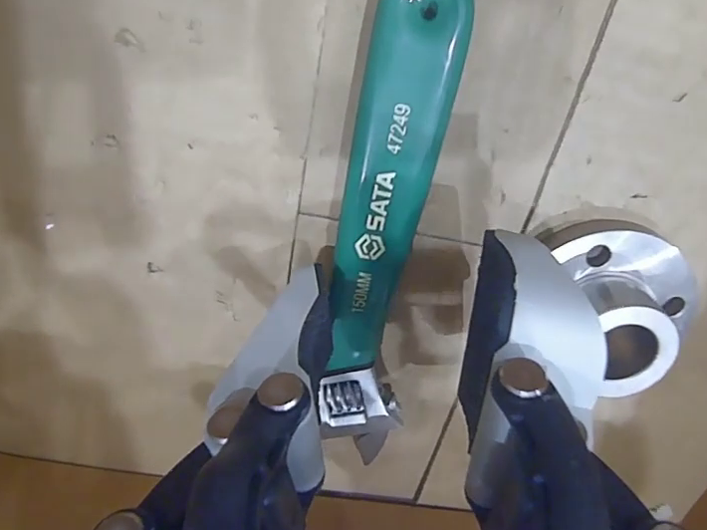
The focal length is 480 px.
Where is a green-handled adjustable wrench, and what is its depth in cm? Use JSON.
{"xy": [423, 18], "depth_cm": 9.7}
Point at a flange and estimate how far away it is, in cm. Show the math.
Location: (640, 284)
Opposite edges: (601, 219), (663, 376)
Apparent size = √((663 − 601)² + (376 − 219)²) = 169 px
Physical size ≈ 4.5 cm
Depth = focal length × physical size / apparent size = 480 × 4.5 / 169 = 12.8 cm
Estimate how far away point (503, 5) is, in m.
0.10
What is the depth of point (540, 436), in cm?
7.7
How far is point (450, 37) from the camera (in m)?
0.10
